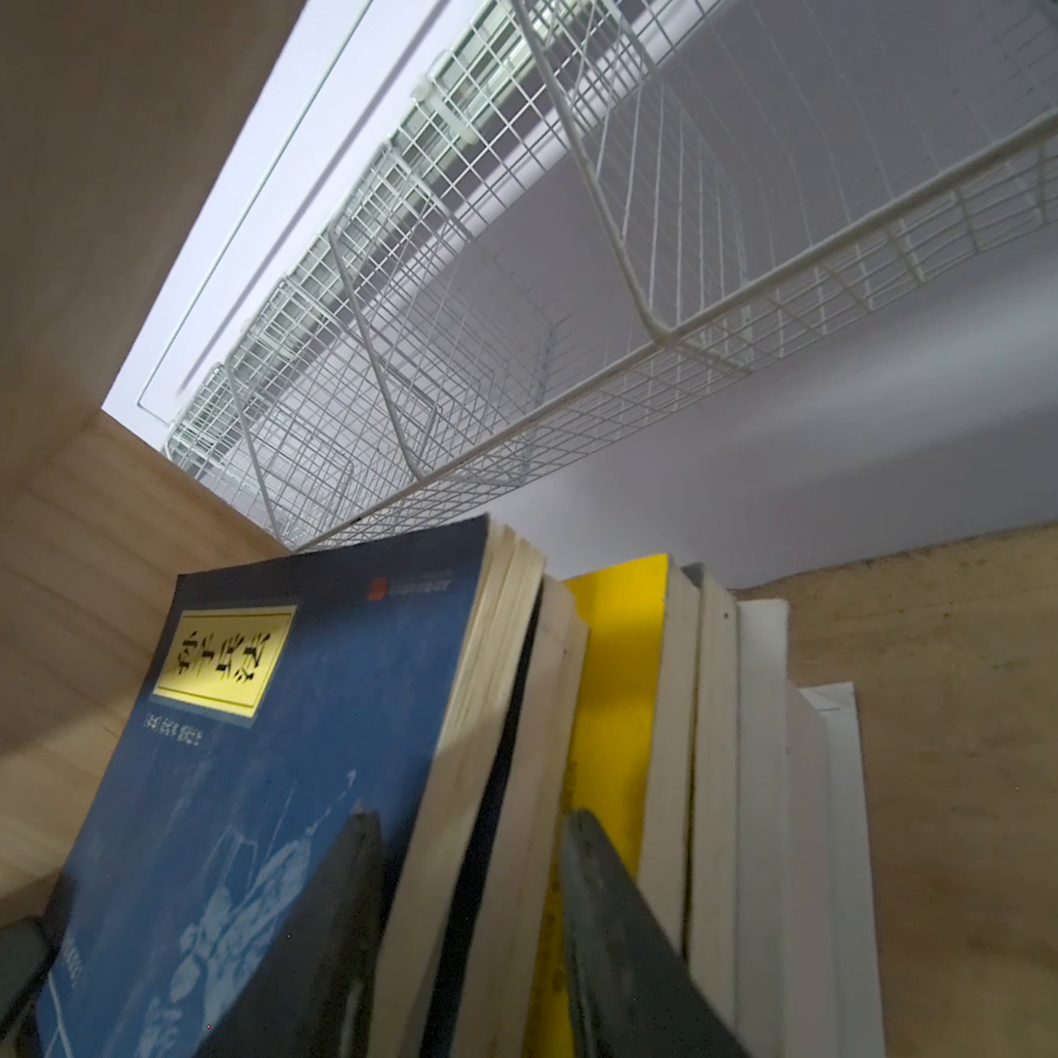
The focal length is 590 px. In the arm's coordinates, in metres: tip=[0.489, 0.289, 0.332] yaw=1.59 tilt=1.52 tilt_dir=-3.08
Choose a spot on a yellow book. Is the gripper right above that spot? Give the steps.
Yellow book: pixel (637, 600)
Spot straight below the gripper: (459, 848)
Error right in the image: about 0.033 m
Error up in the image: about 0.053 m
Image right, in the arm's axes = (cos(yaw), sin(yaw)) = (cos(1.59), sin(1.59)) = (-0.019, 1.000)
Image up, in the arm's axes = (-sin(yaw), cos(yaw)) = (-1.000, -0.019)
Move = error right * image right + error up * image up = 0.033 * (-0.019, 1.000) + 0.053 * (-1.000, -0.019) = (-0.054, 0.032) m
Target = tip + move = (0.489, 0.289) + (-0.054, 0.032) = (0.435, 0.321) m
Distance to move = sqrt((-0.054)^2 + 0.032^2) = 0.063 m
Lined up (within 0.02 m)? 0.063 >= 0.02, so no
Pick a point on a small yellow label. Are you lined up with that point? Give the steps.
Small yellow label: pixel (226, 648)
Spot straight below the gripper: (459, 848)
Error right in the image: about -0.084 m
Error up in the image: about 0.090 m
Image right, in the arm's axes = (cos(yaw), sin(yaw)) = (cos(1.59), sin(1.59)) = (-0.019, 1.000)
Image up, in the arm's axes = (-sin(yaw), cos(yaw)) = (-1.000, -0.019)
Move = error right * image right + error up * image up = -0.084 * (-0.019, 1.000) + 0.090 * (-1.000, -0.019) = (-0.088, -0.086) m
Target = tip + move = (0.489, 0.289) + (-0.088, -0.086) = (0.401, 0.203) m
Distance to move = sqrt((-0.088)^2 + (-0.086)^2) = 0.123 m
Lined up (within 0.02 m)? 0.123 >= 0.02, so no
